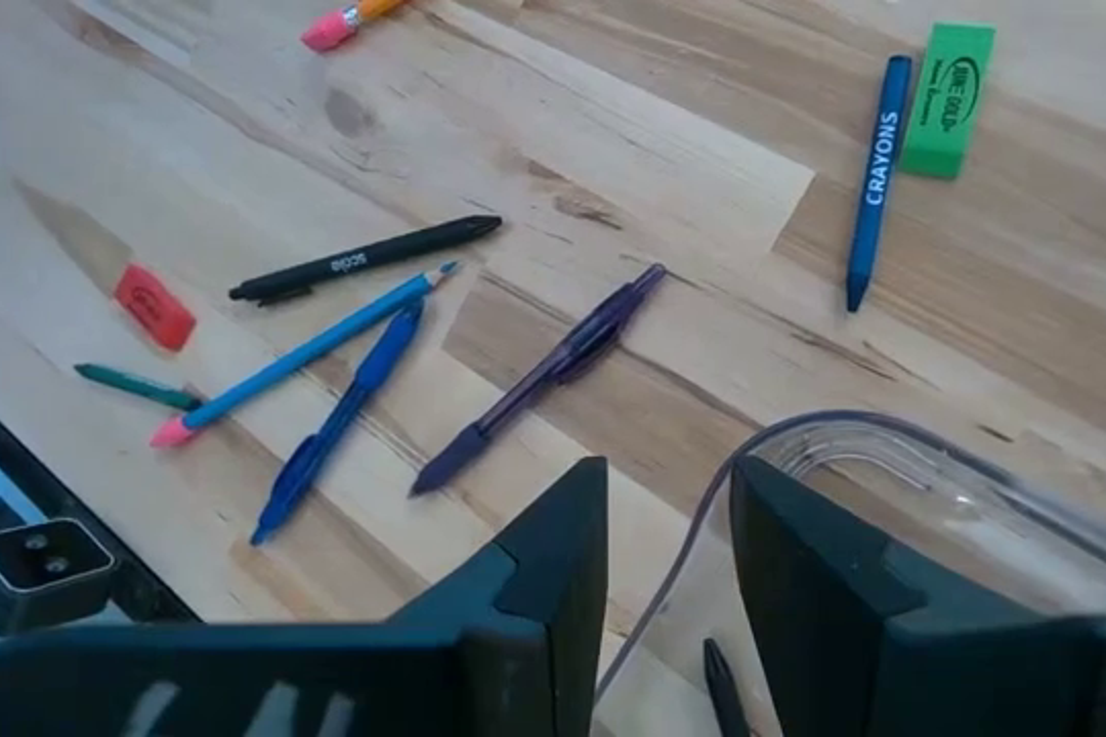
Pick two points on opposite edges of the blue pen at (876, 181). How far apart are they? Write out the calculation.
Actual size: about 8.9 cm
Endpoints: (851, 312), (902, 55)
Apparent size = sqrt((902 - 851)^2 + (312 - 55)^2) = 262 px
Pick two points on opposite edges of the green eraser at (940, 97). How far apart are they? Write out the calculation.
Actual size: about 1.9 cm
Endpoints: (917, 92), (977, 106)
Apparent size = sqrt((977 - 917)^2 + (106 - 92)^2) = 62 px
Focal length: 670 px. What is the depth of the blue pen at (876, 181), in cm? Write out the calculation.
Distance = focal length * actual size / apparent size = 670 * 8.9 / 262 = 22.8 cm
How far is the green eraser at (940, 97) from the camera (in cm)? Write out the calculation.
Distance = focal length * actual size / apparent size = 670 * 1.9 / 62 = 20.5 cm
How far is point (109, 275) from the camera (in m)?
0.35
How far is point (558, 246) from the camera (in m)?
0.27
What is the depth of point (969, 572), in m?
0.22
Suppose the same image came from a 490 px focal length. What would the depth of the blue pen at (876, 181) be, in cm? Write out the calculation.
Distance = focal length * actual size / apparent size = 490 * 8.9 / 262 = 16.6 cm
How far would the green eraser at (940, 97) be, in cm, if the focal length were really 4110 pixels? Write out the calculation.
Distance = focal length * actual size / apparent size = 4110 * 1.9 / 62 = 126.0 cm
